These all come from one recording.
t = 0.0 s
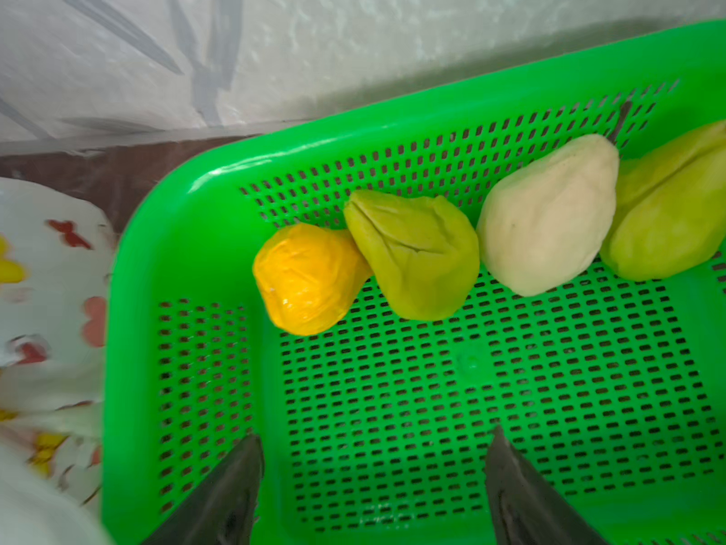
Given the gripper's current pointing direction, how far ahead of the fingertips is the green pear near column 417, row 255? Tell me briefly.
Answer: Still 9.7 cm.
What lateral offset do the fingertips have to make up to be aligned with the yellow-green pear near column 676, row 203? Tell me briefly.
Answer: Around 16.1 cm to the right.
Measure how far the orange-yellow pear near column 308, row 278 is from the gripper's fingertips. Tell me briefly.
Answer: Approximately 9.9 cm.
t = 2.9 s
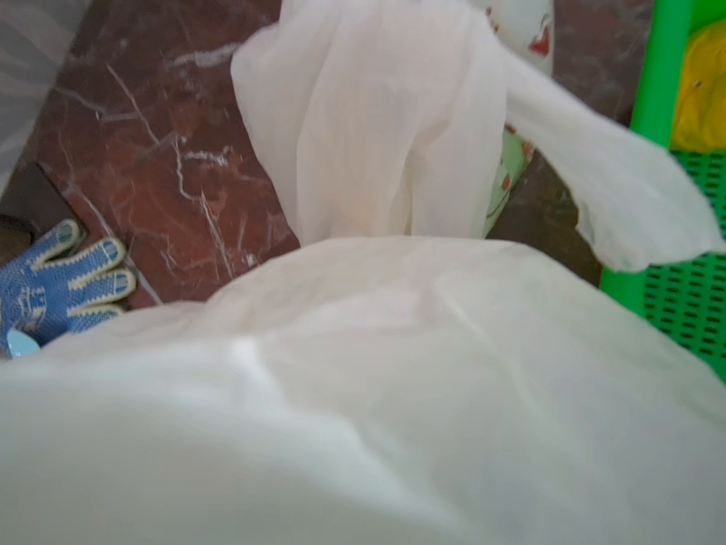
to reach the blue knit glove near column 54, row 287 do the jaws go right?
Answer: No
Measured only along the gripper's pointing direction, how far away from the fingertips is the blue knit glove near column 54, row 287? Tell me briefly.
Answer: About 22.7 cm.
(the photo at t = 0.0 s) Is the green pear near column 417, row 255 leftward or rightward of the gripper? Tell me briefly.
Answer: Should be right.
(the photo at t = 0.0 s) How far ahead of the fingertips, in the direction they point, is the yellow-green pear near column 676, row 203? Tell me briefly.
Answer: Around 9.9 cm forward.
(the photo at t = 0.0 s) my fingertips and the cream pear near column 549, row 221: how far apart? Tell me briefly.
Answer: Estimated at 13.7 cm.
